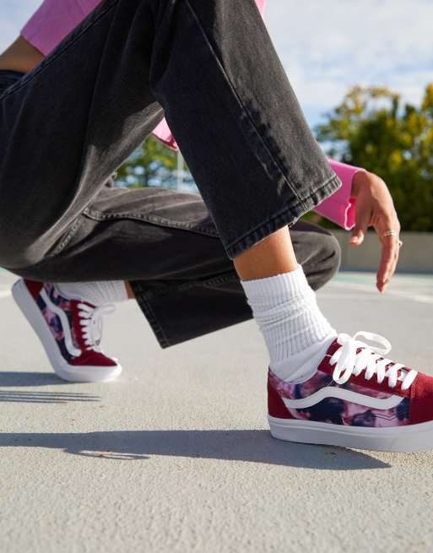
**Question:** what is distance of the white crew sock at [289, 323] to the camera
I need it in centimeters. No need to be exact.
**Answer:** About 107 centimeters from the camera.

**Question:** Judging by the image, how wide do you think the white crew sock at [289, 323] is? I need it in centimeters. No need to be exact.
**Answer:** I'd say 8 centimeters.

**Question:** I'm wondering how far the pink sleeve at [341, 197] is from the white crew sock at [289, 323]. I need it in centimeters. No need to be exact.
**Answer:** Roughly 24 centimeters in a straight line.

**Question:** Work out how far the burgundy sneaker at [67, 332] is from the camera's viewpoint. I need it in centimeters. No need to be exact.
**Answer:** It's about 141 centimeters away.

